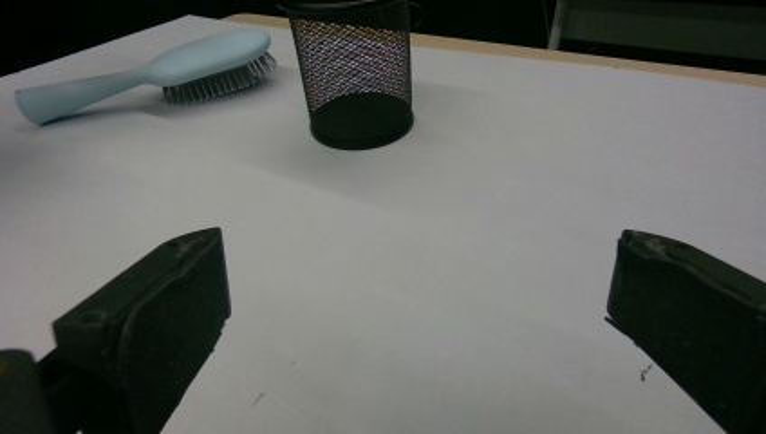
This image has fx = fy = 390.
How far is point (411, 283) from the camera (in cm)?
19.6
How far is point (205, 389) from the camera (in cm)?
16.2
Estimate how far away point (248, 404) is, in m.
0.157
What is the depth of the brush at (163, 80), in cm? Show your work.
Actual size ~ 22.1 cm
Edge pixels: (25, 118), (268, 52)
Size in the image = sqrt((268 - 25)**2 + (118 - 52)**2) = 252 px
Depth = focal length * actual size / size in the image = 390 * 22.1 / 252 = 34.2 cm
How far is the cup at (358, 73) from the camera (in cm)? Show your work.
Actual size ~ 7.5 cm
Edge pixels: (303, 76), (411, 72)
Size in the image = sqrt((411 - 303)**2 + (76 - 72)**2) = 108 px
Depth = focal length * actual size / size in the image = 390 * 7.5 / 108 = 27.1 cm
